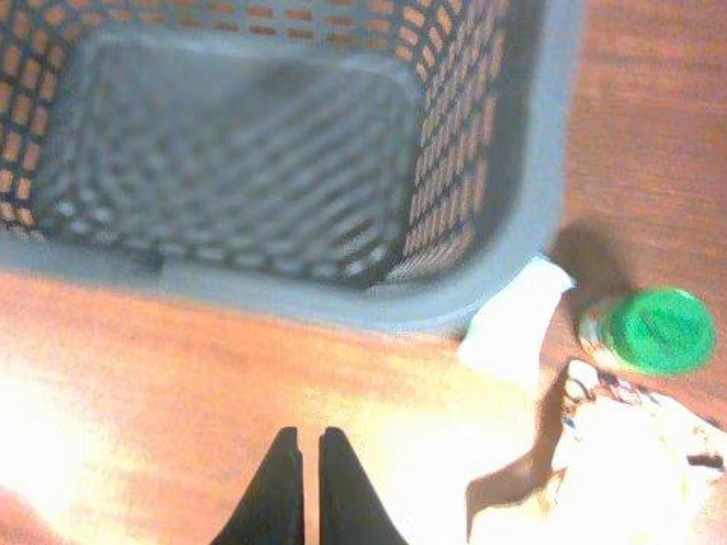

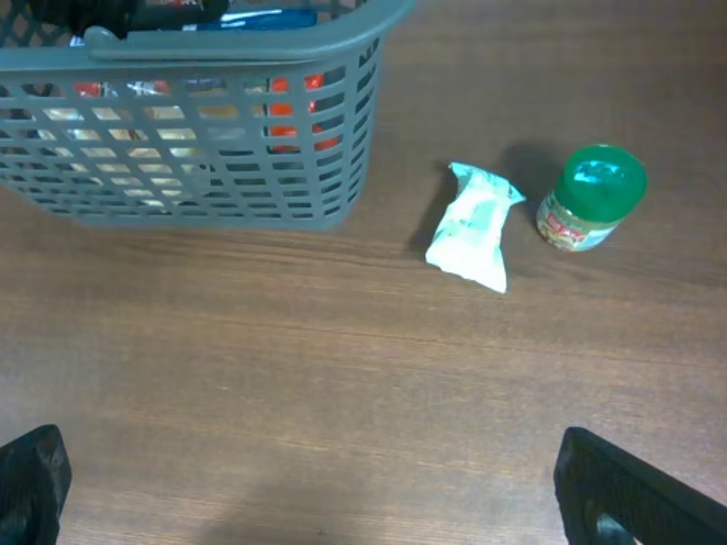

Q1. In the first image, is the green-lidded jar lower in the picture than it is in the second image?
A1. yes

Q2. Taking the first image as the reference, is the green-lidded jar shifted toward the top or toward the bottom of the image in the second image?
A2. toward the top

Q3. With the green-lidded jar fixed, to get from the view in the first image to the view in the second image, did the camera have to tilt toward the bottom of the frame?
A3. yes

